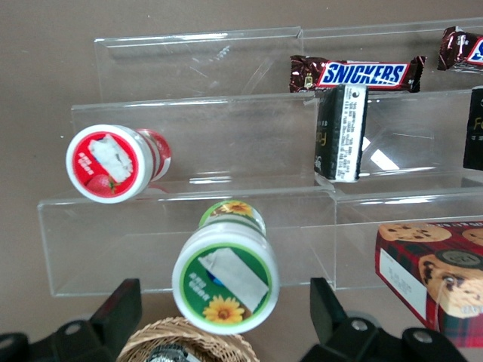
Looking at this photo, what's the depth of the green-and-yellow label in m?

Roughly 0.143 m.

Please work out how wide the green-and-yellow label is. Measure in m.

Roughly 0.045 m.

